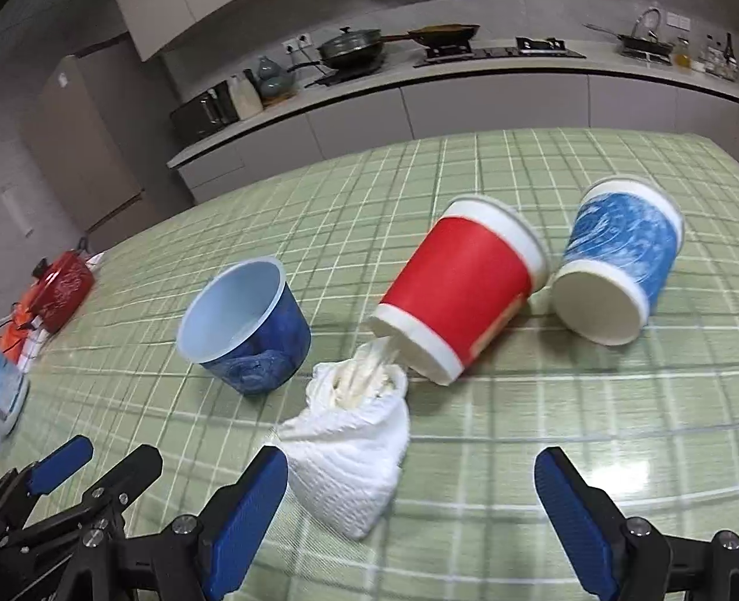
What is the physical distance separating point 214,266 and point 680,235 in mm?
407

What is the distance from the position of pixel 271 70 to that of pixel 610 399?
2.156 m

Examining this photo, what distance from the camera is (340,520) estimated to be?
128mm

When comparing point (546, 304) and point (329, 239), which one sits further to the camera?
point (329, 239)

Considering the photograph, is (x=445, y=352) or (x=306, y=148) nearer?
(x=445, y=352)

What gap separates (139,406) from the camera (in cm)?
25.2

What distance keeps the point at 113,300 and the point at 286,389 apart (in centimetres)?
40.9

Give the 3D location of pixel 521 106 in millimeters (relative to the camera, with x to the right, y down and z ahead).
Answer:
(581, -820, 1215)

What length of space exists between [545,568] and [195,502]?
19.3 cm

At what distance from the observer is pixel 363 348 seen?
0.175 meters

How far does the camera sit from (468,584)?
106mm

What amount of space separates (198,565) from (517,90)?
5.138ft

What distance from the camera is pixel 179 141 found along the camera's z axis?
1919 mm

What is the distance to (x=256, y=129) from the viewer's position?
1548mm

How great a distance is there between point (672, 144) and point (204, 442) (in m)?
0.578

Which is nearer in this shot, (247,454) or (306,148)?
(247,454)

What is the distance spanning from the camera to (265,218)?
0.403 metres

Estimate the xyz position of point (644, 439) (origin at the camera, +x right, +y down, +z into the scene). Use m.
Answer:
(0.127, 0.060, 0.120)

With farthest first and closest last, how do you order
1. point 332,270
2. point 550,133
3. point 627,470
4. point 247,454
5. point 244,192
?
point 244,192 > point 550,133 > point 332,270 > point 247,454 > point 627,470

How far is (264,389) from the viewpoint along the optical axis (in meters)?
0.210

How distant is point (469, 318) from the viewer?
154mm

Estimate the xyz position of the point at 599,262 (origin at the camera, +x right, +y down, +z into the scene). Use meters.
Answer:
(0.103, -0.021, 0.138)

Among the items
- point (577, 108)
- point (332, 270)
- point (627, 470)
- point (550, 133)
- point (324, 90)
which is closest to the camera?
point (627, 470)
